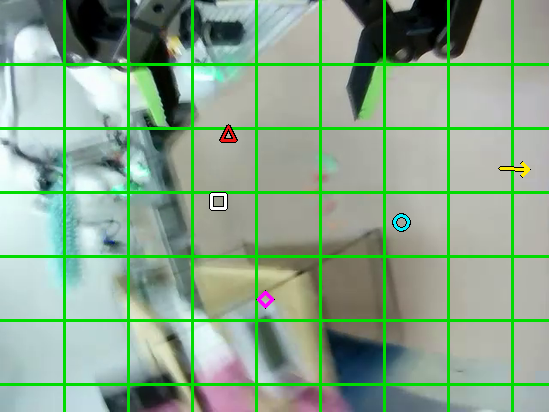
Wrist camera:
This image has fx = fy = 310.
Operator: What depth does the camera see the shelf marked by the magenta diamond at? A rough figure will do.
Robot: roughly 44 centimeters
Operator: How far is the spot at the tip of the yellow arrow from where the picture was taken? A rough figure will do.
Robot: roughly 25 centimeters
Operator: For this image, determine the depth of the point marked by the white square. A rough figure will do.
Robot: roughly 91 centimeters
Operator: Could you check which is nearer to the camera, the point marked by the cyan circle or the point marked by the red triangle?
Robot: the point marked by the cyan circle
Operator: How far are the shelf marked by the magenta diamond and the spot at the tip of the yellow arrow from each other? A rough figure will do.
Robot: roughly 39 centimeters
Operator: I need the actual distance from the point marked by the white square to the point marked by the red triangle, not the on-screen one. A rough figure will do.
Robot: roughly 23 centimeters
